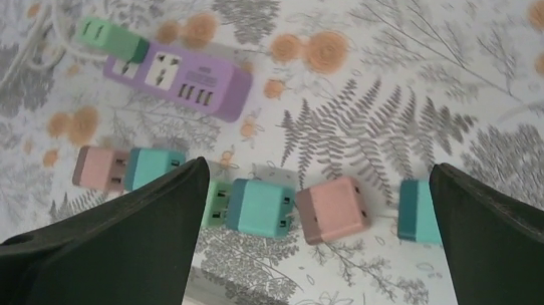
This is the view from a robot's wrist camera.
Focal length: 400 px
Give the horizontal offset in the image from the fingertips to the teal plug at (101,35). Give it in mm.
Roughly 194mm to the left for the teal plug at (101,35).
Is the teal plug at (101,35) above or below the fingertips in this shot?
In the shot, the teal plug at (101,35) is above the fingertips.
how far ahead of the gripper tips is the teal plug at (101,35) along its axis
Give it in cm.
Looks like 19.6cm.
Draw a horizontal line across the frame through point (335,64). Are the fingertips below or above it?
In the frame, the fingertips are below point (335,64).
